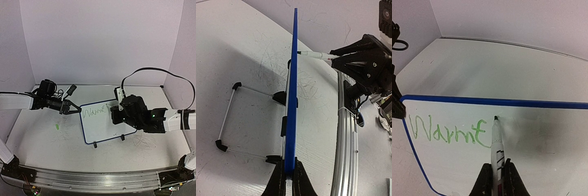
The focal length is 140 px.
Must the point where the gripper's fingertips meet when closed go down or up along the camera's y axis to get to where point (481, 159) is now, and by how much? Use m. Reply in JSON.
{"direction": "down", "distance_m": 0.024}

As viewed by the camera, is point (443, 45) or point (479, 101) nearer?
point (479, 101)

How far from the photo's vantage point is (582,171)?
13.6 centimetres

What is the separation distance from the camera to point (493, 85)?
1.399 feet

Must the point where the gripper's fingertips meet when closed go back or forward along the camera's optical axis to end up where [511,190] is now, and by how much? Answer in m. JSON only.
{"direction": "back", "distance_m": 0.034}

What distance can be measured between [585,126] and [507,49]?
0.482 metres

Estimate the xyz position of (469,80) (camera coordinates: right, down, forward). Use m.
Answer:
(-0.068, -0.058, 0.459)

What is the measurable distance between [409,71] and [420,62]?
6.8 centimetres

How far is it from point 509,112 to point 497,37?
56.9 centimetres

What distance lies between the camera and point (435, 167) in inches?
7.74

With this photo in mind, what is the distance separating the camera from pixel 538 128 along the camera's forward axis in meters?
0.130

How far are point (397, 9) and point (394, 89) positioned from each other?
592 mm

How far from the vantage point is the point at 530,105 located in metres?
0.125

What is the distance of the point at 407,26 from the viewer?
0.569 metres

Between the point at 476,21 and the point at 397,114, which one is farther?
the point at 476,21

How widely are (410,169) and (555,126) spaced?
35.1cm

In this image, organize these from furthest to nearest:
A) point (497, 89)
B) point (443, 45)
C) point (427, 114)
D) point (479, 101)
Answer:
1. point (443, 45)
2. point (497, 89)
3. point (427, 114)
4. point (479, 101)

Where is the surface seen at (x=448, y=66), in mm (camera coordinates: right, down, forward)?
(-162, -124, 532)

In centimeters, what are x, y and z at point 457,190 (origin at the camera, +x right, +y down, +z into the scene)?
(-5.8, 16.1, 20.7)

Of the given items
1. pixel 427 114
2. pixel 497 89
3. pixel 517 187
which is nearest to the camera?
pixel 517 187

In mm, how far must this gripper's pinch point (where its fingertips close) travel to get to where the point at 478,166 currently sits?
87

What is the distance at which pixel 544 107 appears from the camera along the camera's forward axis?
122 mm

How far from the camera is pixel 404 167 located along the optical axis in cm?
29.4

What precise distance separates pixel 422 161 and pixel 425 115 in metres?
0.100

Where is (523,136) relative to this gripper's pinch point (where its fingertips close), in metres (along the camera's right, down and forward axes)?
(0.027, -0.012, 0.044)

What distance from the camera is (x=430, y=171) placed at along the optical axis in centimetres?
20.6
